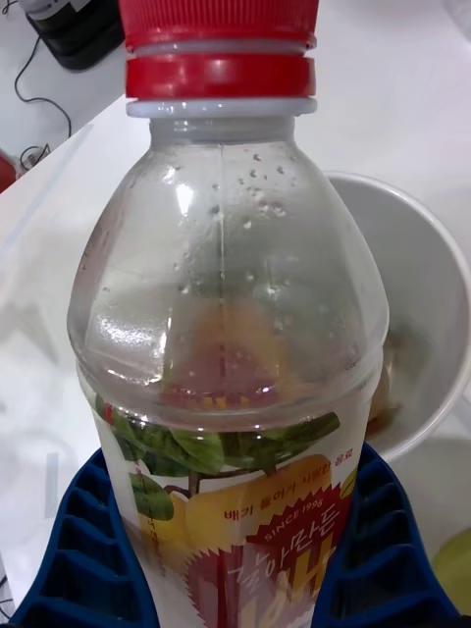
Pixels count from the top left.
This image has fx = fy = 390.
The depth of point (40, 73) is 2108mm.
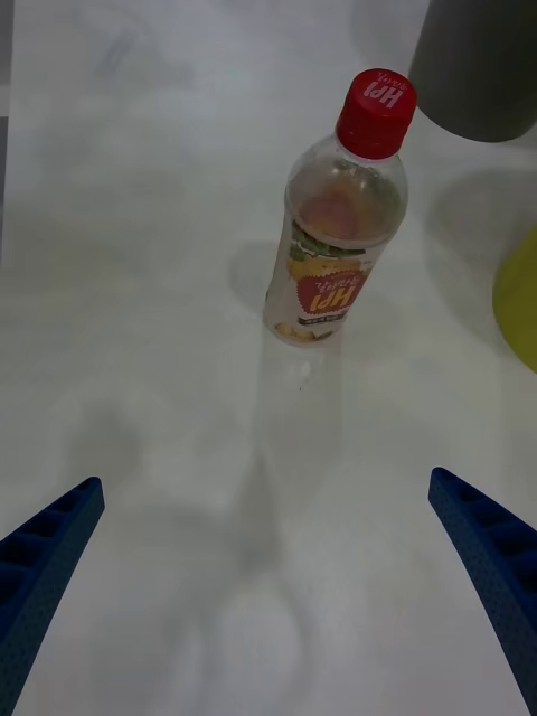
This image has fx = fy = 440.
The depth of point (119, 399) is 333mm.
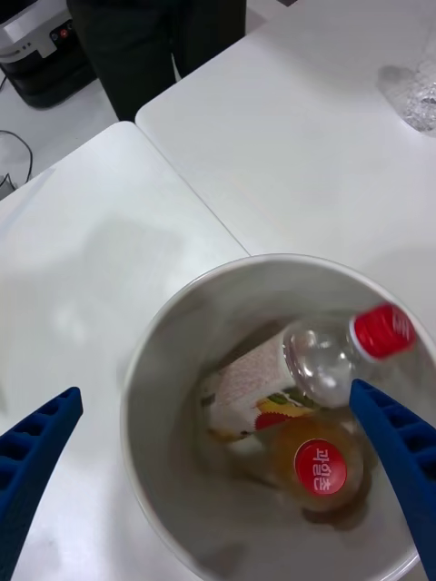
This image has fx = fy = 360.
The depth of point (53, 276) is 579mm.
